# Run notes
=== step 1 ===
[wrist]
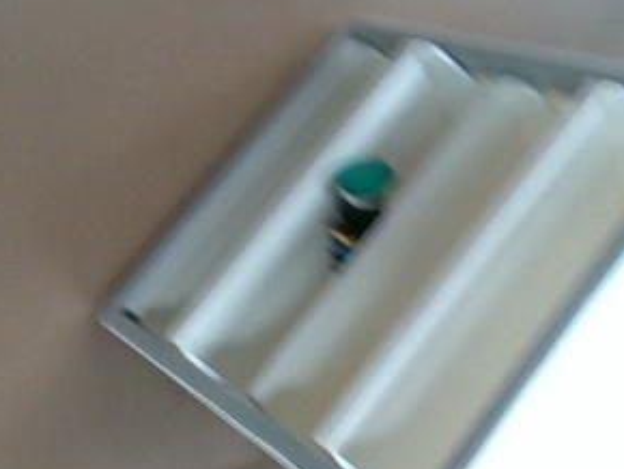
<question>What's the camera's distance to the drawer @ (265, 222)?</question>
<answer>0.526 meters</answer>
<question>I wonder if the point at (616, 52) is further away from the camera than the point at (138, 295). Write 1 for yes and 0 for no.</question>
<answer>1</answer>
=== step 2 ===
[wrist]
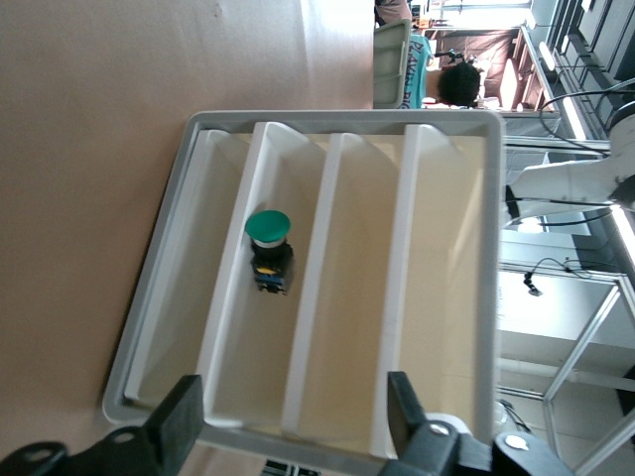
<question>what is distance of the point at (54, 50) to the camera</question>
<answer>0.239 meters</answer>
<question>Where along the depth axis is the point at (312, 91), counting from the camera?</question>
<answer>0.751 meters</answer>
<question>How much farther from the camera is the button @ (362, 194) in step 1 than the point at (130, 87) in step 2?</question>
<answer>0.234 meters</answer>
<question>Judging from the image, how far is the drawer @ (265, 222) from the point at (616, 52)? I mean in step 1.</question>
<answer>0.513 meters</answer>
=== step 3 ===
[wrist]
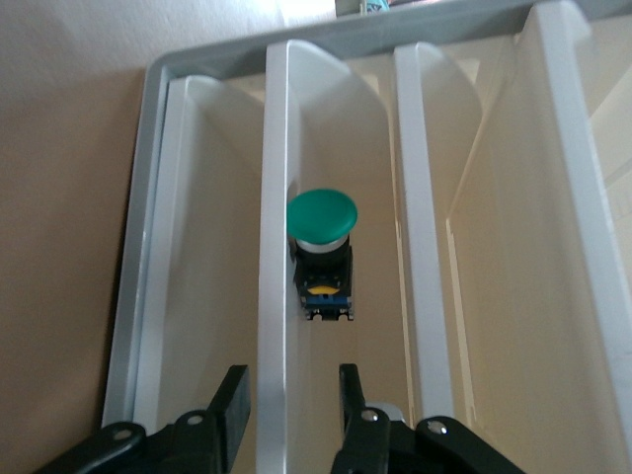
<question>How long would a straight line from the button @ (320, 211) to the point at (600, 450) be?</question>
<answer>0.149 meters</answer>
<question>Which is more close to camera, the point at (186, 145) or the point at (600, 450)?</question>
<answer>the point at (600, 450)</answer>
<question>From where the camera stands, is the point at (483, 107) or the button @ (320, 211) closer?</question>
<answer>the button @ (320, 211)</answer>
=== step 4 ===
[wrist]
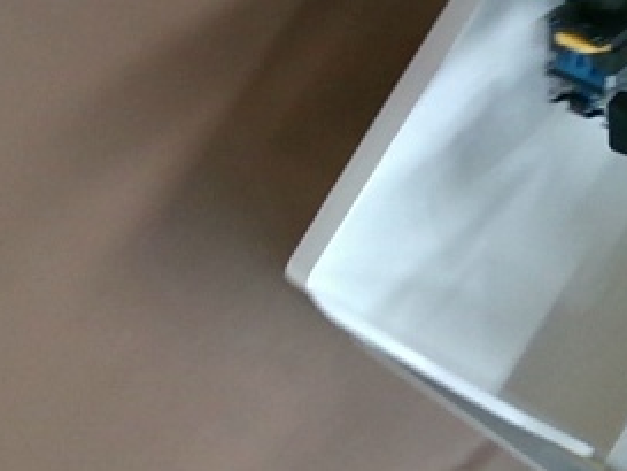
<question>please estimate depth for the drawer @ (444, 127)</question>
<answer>0.317 meters</answer>
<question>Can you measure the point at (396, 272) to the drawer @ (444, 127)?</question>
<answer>0.059 meters</answer>
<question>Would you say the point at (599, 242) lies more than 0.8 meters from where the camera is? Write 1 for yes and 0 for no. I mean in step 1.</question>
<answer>0</answer>
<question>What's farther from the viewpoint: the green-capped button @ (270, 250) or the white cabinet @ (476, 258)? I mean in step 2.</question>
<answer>the green-capped button</answer>
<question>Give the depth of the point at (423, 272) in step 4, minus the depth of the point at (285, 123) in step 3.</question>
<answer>0.158 meters</answer>
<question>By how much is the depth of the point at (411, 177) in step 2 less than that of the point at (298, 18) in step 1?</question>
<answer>0.297 meters</answer>
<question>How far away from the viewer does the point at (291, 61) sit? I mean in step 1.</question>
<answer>0.606 meters</answer>
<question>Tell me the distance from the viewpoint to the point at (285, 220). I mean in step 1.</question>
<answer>0.532 meters</answer>
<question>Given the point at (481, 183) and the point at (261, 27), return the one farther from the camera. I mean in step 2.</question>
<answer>the point at (261, 27)</answer>
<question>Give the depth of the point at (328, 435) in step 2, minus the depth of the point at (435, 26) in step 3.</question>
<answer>0.073 meters</answer>
